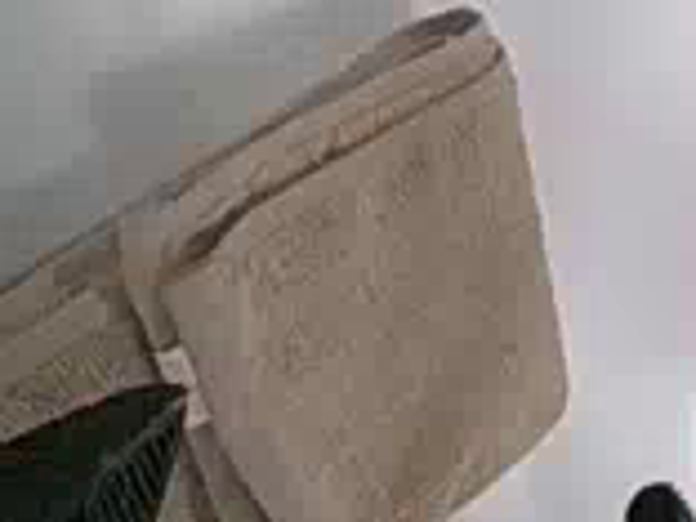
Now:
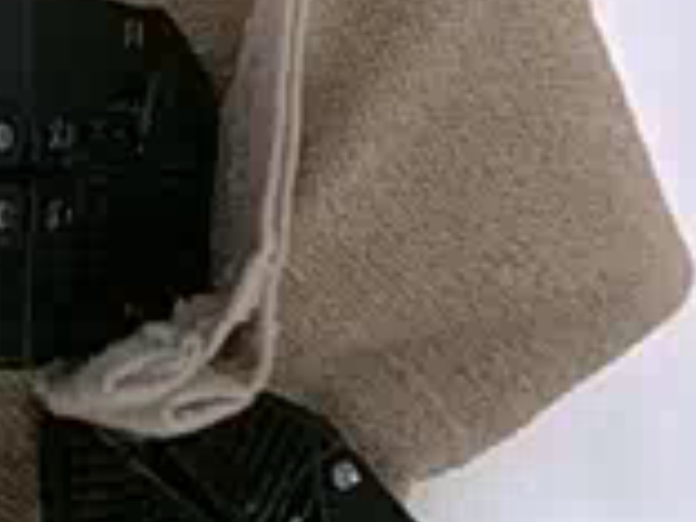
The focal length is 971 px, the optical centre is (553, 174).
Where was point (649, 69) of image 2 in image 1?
[575, 297]
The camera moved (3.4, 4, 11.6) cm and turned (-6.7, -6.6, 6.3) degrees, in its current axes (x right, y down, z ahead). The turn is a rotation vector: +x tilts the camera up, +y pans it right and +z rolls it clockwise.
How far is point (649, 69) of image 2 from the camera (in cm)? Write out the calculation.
In image 1: (575, 297)
Lens distortion: small
With the camera's turn undone = (575, 297) rotated by (6.7, 6.6, -6.3) degrees = (694, 174)
Shift in y = 174 - 69 = 105 px
Pixels from centre = 174 - 174 = 0 px
Depth = (focal length * move down - pixels from centre * move ahead) / shift = (971 * 4 - 0 * 11.6) / 105 = (3884 - 0) / 105 = 3884 / 105 = 37.0 cm
